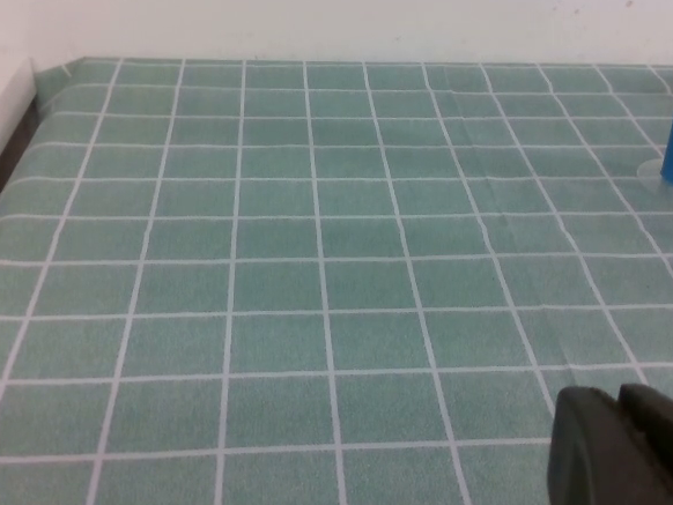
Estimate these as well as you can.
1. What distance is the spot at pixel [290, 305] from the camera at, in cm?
36 cm
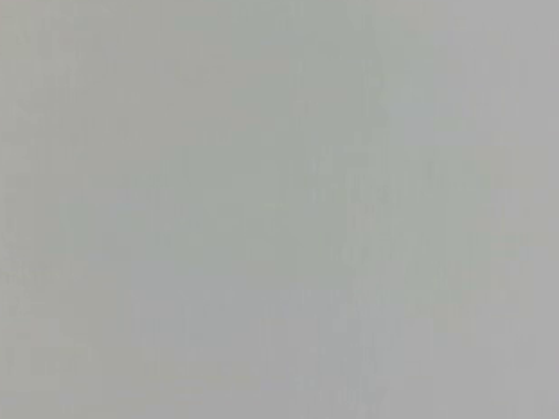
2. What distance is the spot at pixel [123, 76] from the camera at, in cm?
55 cm
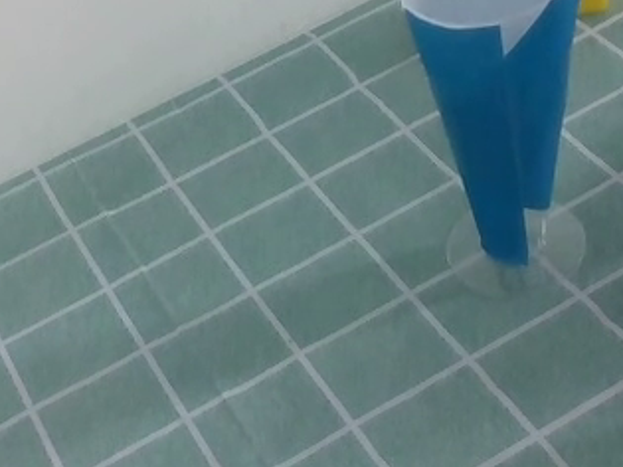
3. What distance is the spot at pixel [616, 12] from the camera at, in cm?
55 cm
